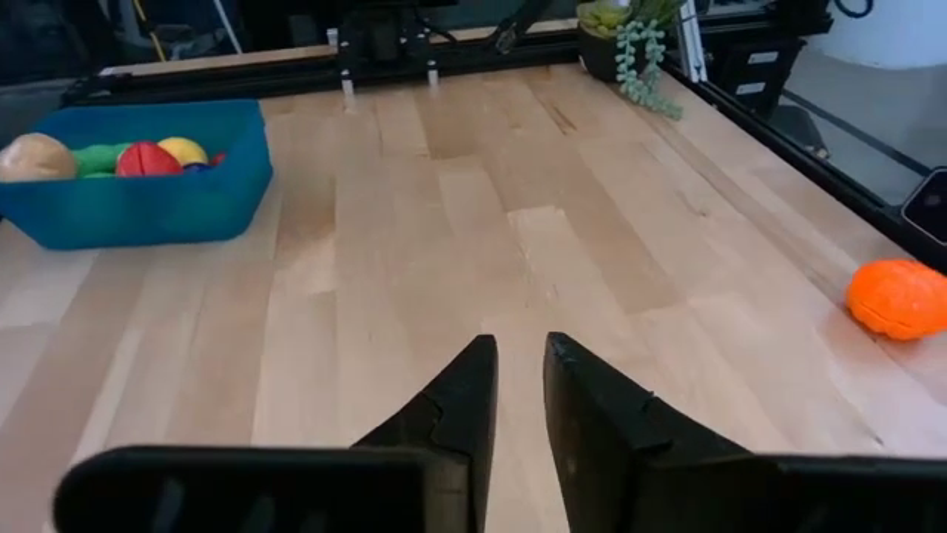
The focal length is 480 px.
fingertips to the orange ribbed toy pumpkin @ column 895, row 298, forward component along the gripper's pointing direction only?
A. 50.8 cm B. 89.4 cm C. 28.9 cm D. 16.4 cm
D.
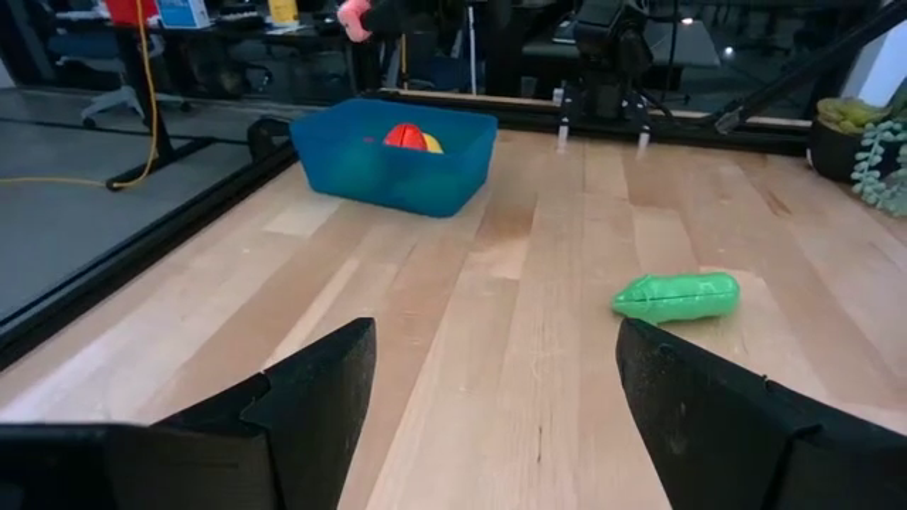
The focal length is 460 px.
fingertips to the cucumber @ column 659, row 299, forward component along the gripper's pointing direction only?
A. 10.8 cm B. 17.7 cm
B.
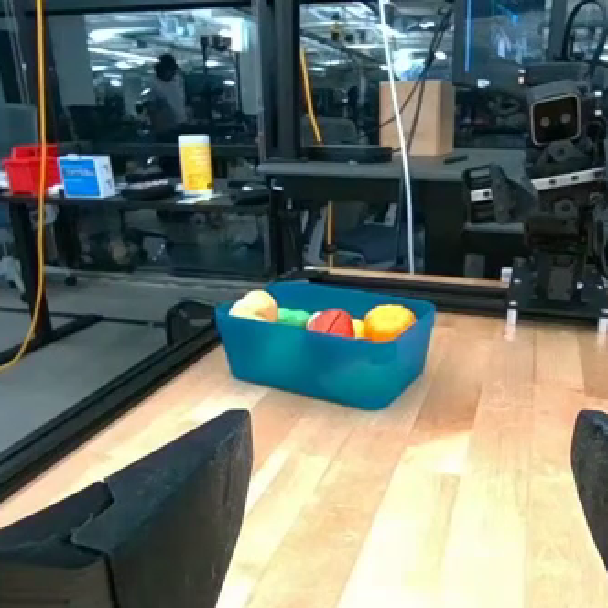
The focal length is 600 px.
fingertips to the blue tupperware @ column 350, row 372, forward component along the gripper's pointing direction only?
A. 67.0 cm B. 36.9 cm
B.
